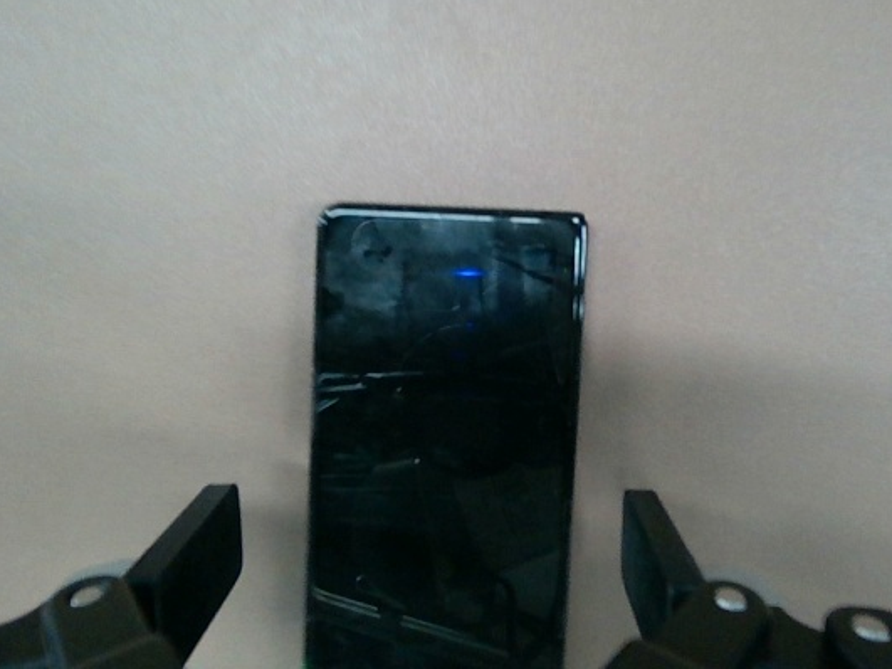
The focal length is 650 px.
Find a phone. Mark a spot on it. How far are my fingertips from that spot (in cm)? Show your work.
Where the fingertips would meet: pixel (438, 505), depth ≈ 16.4 cm
Phone: pixel (449, 345), depth ≈ 17.4 cm
Ahead = object depth − fingertip depth = 17.4 − 16.4 = 1.0 cm
Right of the fingertips ≈ 0.2 cm
Down from the fingertips ≈ -3.9 cm
Straight-line distance = √(ahead² + right² + down²) = √(1.0² + 0.2² + (-3.9)²) = 4.0 cm
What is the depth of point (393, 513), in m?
0.177
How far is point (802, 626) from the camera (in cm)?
10.5
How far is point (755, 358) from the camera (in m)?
0.187
